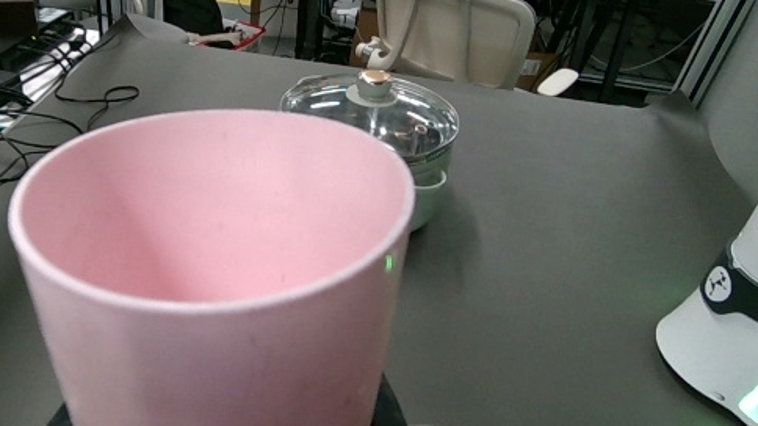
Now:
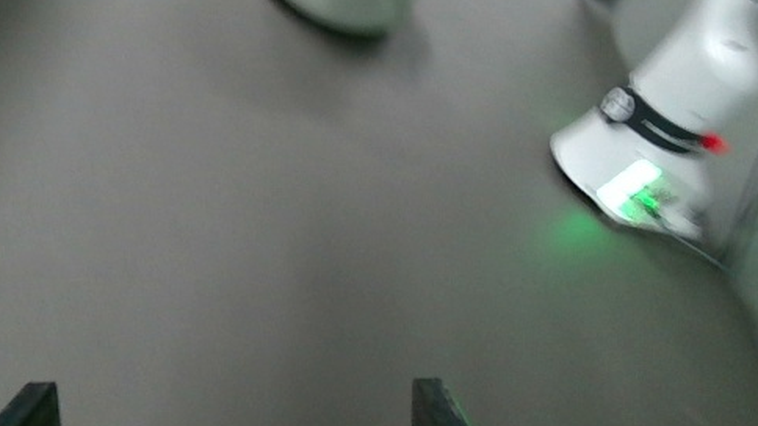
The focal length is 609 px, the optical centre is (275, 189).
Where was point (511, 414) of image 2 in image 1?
out of view
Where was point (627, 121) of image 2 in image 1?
[739, 308]
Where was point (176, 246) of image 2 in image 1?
out of view
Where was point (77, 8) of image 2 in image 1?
hidden
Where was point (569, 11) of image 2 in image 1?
[649, 138]
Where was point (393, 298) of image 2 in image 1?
out of view
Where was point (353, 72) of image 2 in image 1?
hidden
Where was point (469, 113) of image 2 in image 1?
[534, 312]
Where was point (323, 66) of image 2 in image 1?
hidden
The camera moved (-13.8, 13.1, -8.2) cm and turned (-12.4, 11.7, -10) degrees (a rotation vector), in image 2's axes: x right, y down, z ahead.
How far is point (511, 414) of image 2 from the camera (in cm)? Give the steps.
In image 1: out of view, so can't triangulate
Depth by eye ≈ 56.1 cm
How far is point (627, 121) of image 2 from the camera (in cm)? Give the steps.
In image 1: (739, 308)
Lens distortion: small
Corrected for the turn = (739, 308) rotated by (12.4, -11.7, 10) degrees = (545, 227)
Parallax in y = 227 - 121 = 106 px
Pixels from centre = 227 - 189 = 38 px
Depth = (focal length * move down - pixels from centre * move ahead) / parallax = (609 * 13.1 - 38 * (-8.2)) / 106 = (7977.9 - (-311.6)) / 106 = 8289.5 / 106 = 78.2 cm
